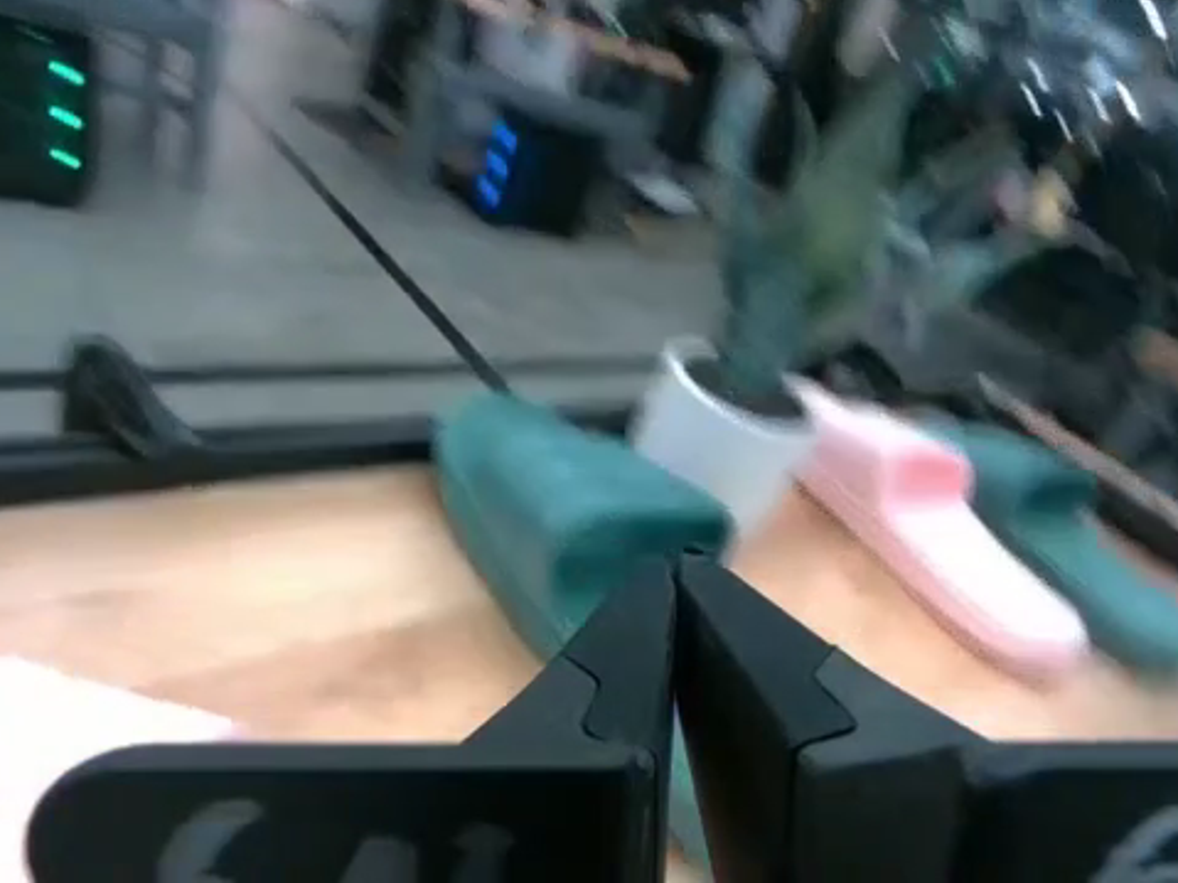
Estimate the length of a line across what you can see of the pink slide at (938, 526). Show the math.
Physical size: about 21.1 cm
Edges: (804, 394), (1076, 661)
Size in pixels = sqrt((1076 - 804)^2 + (661 - 394)^2) = 381 px
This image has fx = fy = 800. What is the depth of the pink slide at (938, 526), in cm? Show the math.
Distance = focal length * physical size / size in pixels = 800 * 21.1 / 381 = 44.3 cm
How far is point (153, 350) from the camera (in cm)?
183.5
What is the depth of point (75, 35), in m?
2.056
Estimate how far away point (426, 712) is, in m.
0.283
